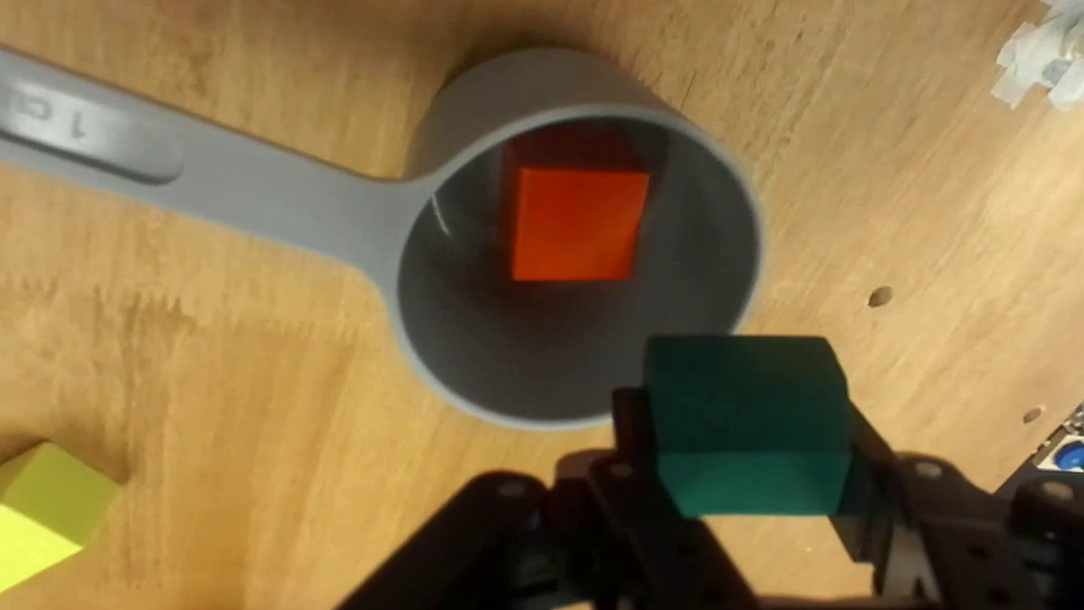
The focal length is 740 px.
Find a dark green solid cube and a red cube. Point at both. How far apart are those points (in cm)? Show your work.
Dark green solid cube: pixel (747, 396), depth ≈ 14.5 cm
Red cube: pixel (577, 226), depth ≈ 18.1 cm
Offset in the image plane ≈ 5.3 cm
Depth offset = 18.1 - 14.5 = 3.6 cm
Straight-line distance = √(offset in the image plane² + depth offset²) = √(5.3² + 3.6²) = 6.4 cm
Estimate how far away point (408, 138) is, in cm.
19.4
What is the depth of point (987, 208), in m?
0.260
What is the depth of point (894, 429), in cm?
33.1
